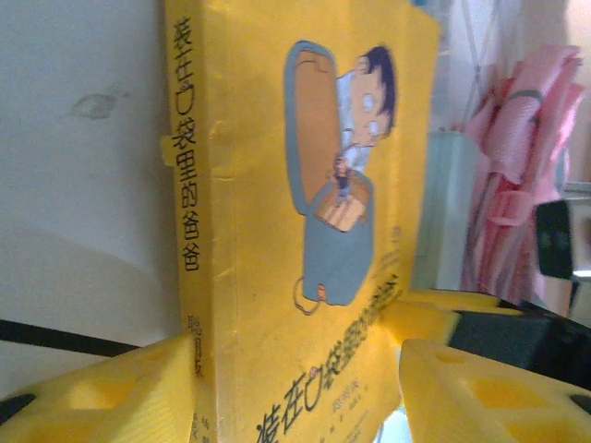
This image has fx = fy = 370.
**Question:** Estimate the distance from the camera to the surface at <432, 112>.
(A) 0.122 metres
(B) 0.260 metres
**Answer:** (B)

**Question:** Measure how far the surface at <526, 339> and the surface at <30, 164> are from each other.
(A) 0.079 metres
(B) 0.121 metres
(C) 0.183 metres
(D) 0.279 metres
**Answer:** (C)

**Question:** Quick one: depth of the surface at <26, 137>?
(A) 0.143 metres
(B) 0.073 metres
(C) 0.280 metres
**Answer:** (B)

